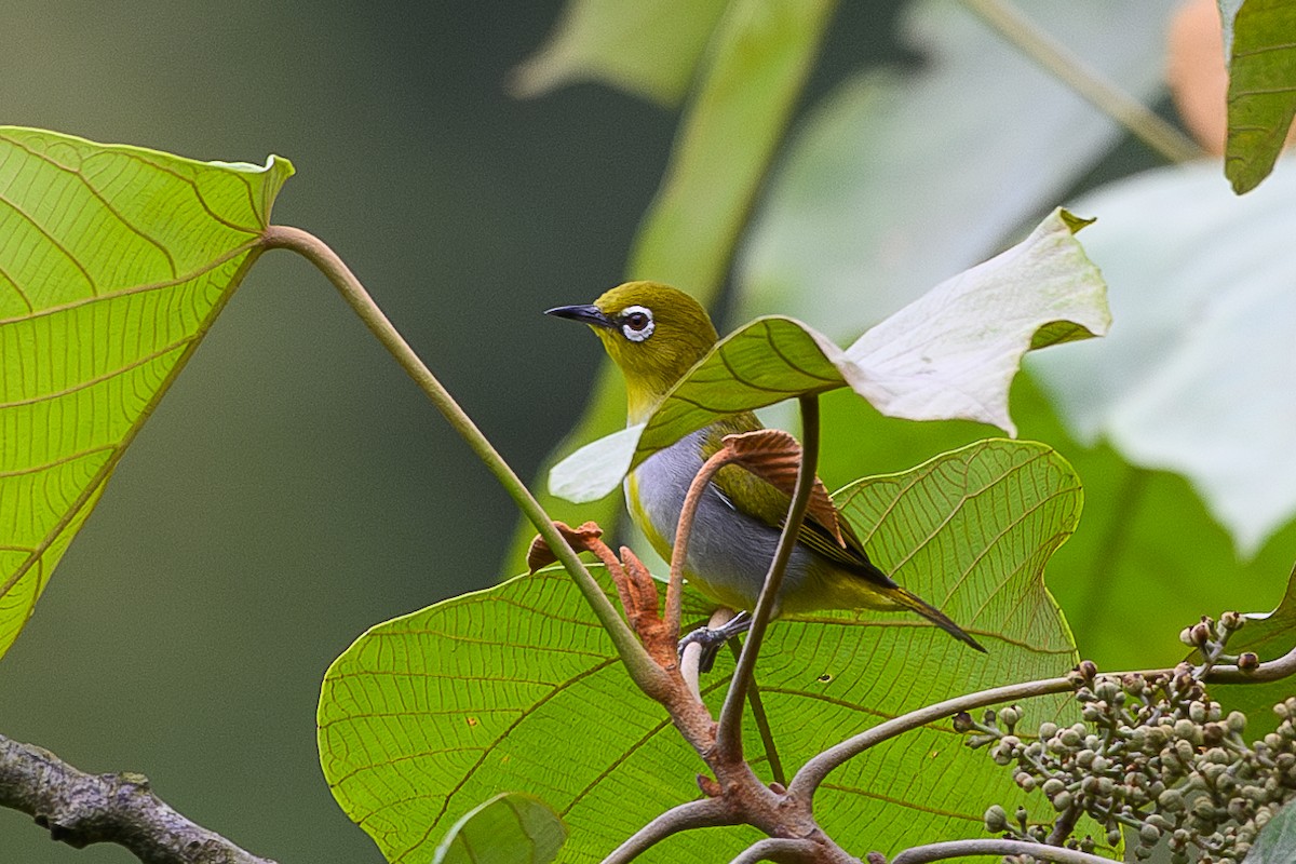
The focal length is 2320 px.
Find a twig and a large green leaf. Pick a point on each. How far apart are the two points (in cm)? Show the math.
Twig: pixel (475, 443), depth ~ 45.7 cm
Large green leaf: pixel (883, 362), depth ~ 41.8 cm
Difference in the image plane ~ 7.8 cm
Depth difference = 45.7 - 41.8 = 3.9 cm
Straight-line distance = sqrt(difference in the image plane**2 + depth difference**2) = sqrt(7.8**2 + 3.9**2) = 8.7 cm
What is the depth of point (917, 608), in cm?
54.3
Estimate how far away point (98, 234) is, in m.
0.473
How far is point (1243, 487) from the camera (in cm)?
62.8
